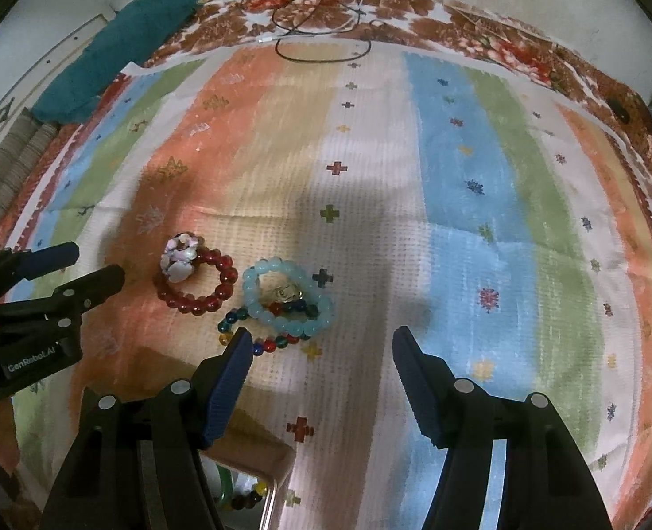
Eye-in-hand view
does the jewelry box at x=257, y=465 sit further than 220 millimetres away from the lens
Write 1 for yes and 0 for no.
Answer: 0
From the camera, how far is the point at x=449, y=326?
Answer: Looks like 185 millimetres.
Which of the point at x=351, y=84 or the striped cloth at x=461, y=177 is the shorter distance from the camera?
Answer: It's the striped cloth at x=461, y=177.
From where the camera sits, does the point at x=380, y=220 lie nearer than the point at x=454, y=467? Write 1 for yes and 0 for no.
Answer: 0
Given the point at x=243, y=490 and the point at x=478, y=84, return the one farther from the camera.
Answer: the point at x=478, y=84
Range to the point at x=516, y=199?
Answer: The point at x=516, y=199 sits about 230 millimetres away.
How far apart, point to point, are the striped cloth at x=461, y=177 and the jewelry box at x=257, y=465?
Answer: Just about 288 millimetres.
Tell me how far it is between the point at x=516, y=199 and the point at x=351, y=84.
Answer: 258 millimetres or so.
